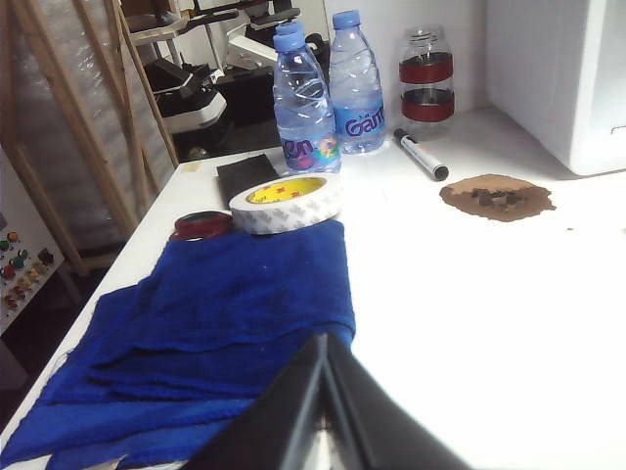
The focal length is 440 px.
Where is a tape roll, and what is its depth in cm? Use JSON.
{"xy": [287, 201], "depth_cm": 42.0}
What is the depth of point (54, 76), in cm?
114.2
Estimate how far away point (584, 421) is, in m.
0.242
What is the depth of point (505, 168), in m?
0.481
